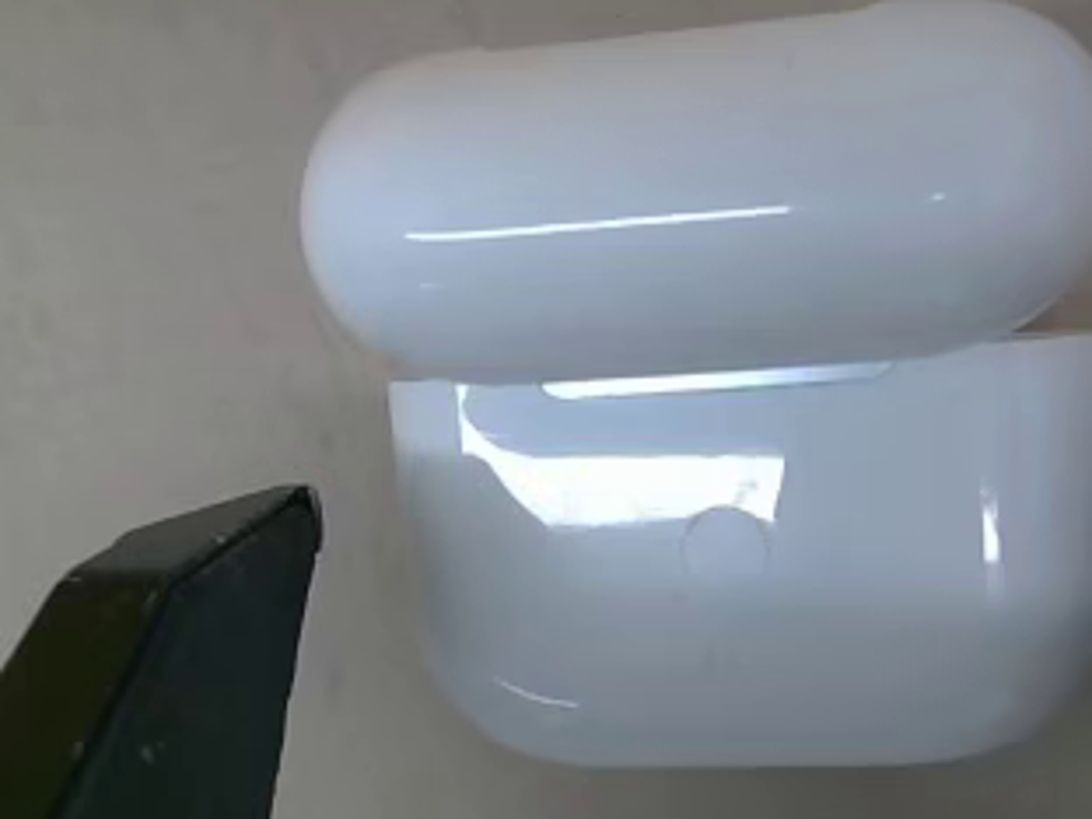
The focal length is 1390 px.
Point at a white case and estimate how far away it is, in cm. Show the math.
Position in the image: (733, 428)
Edge pixels: (707, 34), (722, 765)
Span in the image = √((722 - 707)² + (765 - 34)²) = 731 px
Actual span ≈ 4.8 cm
Depth = focal length · actual span / span in the image = 1390 · 4.8 / 731 = 9.1 cm
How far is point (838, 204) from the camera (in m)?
0.079
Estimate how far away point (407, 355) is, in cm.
9.2
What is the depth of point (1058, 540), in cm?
8.9
